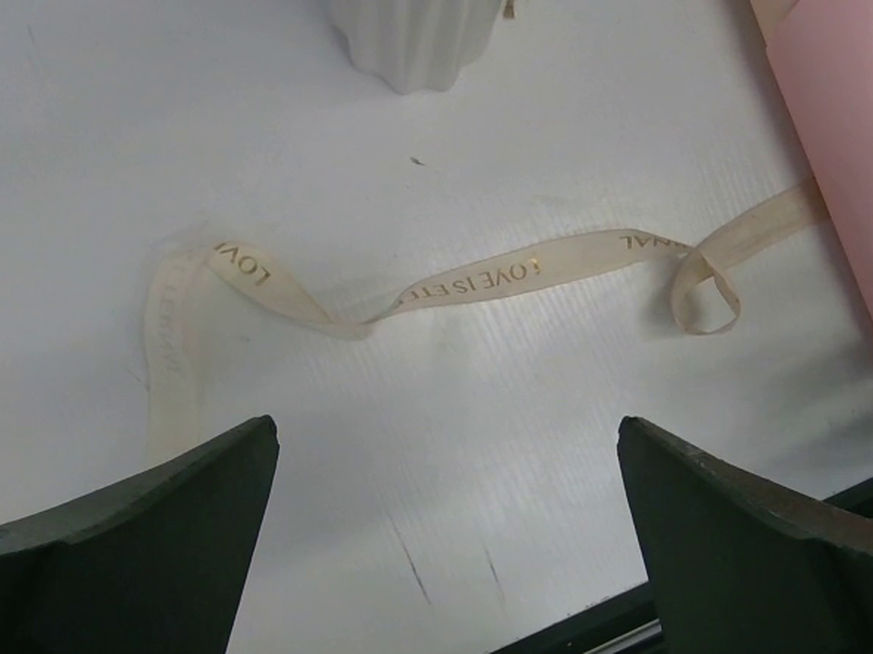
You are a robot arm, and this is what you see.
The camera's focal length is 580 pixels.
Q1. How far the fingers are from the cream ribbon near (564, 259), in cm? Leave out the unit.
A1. 19.3

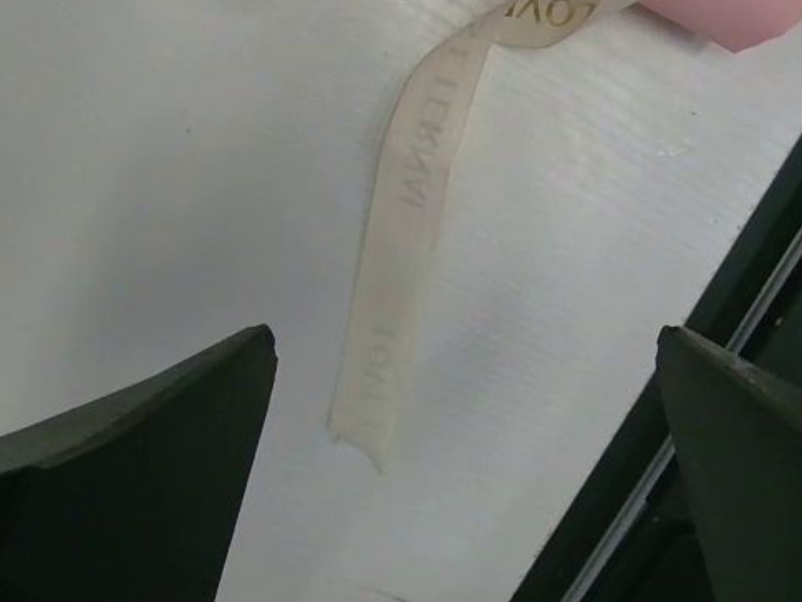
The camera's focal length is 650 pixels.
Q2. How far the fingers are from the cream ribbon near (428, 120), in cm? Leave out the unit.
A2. 9.3

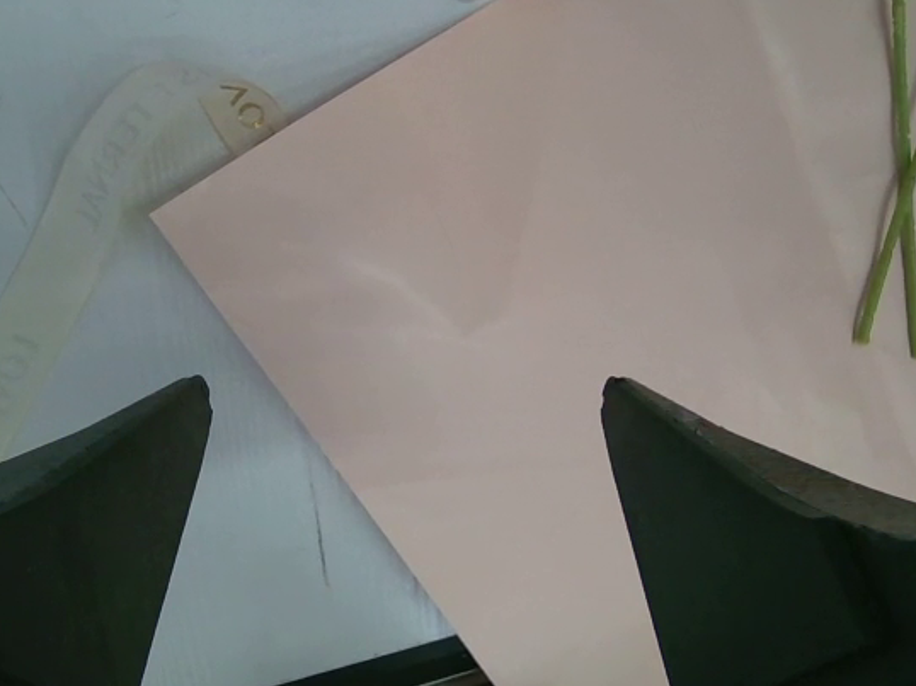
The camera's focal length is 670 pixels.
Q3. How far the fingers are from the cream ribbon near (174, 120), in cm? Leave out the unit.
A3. 15.2

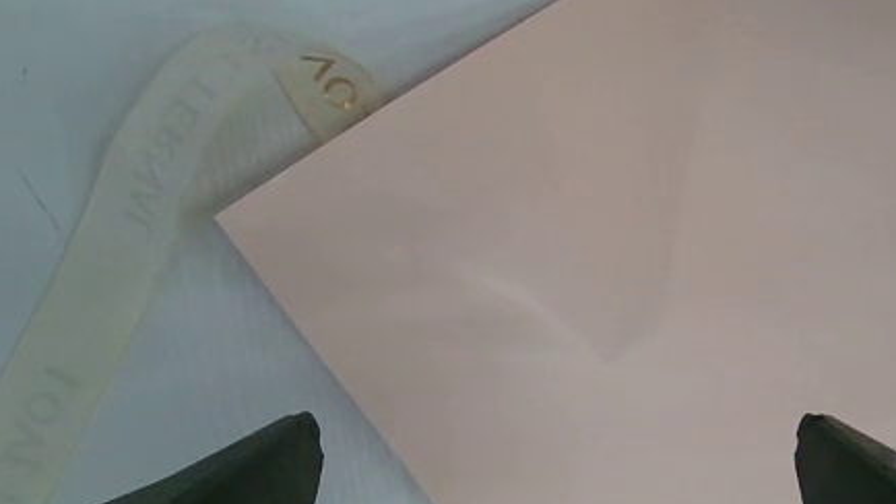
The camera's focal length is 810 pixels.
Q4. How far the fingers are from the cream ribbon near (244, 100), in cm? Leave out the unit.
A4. 15.2

